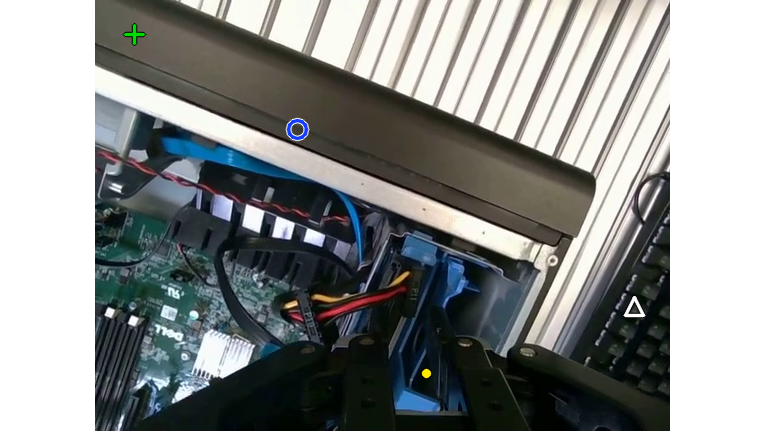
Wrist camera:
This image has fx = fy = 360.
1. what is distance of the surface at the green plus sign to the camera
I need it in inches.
5.6
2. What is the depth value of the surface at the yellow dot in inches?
8.1
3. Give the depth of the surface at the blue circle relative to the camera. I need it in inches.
5.8
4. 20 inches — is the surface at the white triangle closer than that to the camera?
Yes.
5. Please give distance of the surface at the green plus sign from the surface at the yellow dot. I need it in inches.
8.5
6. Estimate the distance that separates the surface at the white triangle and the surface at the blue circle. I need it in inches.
12.4
